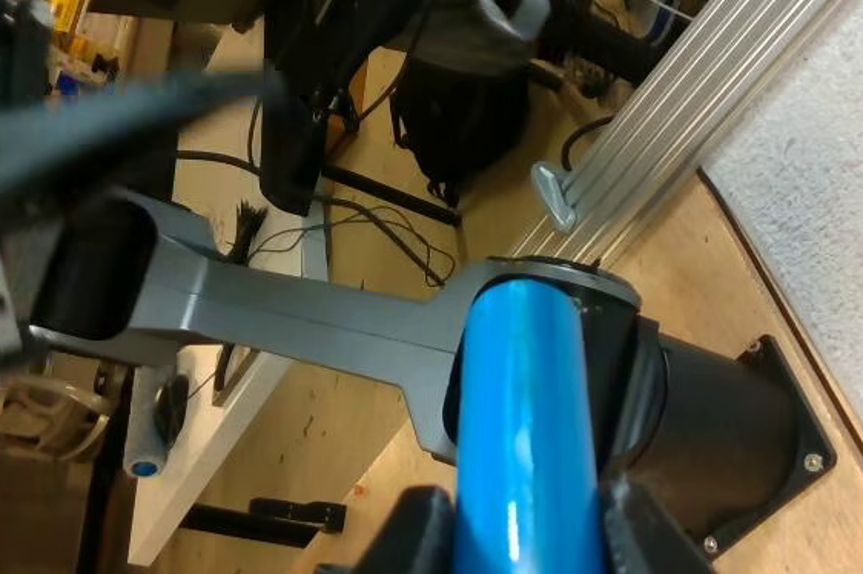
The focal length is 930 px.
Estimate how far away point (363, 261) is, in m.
2.643
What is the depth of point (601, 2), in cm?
163.9
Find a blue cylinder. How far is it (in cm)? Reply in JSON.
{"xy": [527, 573], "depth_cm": 9.2}
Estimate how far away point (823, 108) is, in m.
0.472
